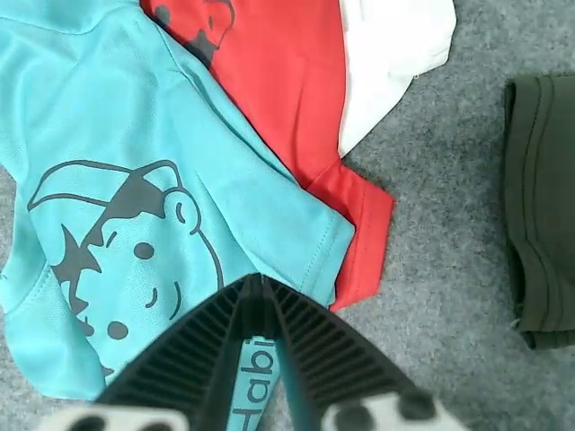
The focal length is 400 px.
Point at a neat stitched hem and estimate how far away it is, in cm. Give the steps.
Pixel: (360, 274)
Edges: (352, 303), (384, 191)
Apparent size = √((384 − 352)² + (303 − 191)²) = 116 px
True size ≈ 6.9 cm
Depth = focal length × true size / apparent size = 400 × 6.9 / 116 = 23.8 cm
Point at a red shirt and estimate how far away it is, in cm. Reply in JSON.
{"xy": [274, 54], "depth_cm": 20.1}
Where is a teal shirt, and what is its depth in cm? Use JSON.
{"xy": [154, 199], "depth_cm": 21.6}
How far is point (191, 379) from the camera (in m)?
0.09
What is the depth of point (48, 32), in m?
0.23
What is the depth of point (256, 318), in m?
0.12
